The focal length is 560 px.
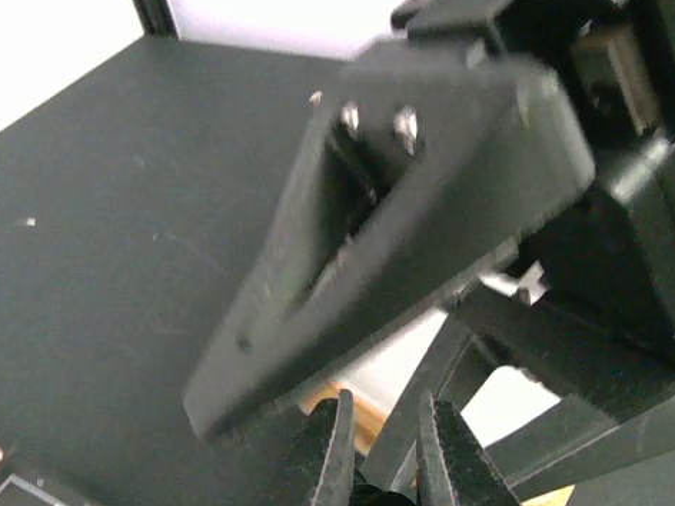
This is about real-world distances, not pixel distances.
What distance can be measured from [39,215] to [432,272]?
1.520ft

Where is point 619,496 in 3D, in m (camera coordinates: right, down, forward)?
(0.134, 0.116, 0.256)

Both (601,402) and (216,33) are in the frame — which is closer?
(601,402)

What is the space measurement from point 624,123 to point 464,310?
79 millimetres

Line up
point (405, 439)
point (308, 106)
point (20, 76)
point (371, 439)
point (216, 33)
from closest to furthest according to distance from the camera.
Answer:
point (405, 439), point (371, 439), point (308, 106), point (20, 76), point (216, 33)

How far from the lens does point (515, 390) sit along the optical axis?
300 mm

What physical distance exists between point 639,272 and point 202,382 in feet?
0.263

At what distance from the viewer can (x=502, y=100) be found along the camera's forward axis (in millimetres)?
73

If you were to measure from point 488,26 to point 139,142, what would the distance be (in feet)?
1.598

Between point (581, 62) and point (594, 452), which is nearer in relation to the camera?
point (581, 62)

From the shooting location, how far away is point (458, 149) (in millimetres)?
77

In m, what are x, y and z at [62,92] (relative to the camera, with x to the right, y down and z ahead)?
(-0.297, -0.175, 0.623)

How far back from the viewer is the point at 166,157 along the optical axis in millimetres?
503

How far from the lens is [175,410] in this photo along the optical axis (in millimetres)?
323

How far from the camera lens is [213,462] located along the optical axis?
0.299m

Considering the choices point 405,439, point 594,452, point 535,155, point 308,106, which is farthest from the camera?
point 308,106

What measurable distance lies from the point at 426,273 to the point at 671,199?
0.147ft

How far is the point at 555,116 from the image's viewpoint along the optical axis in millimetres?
72

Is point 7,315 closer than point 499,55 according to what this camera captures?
No

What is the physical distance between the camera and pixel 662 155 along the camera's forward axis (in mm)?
86

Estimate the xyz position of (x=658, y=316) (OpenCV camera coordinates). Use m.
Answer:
(0.061, 0.012, 0.101)

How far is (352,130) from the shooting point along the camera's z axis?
4.40 inches
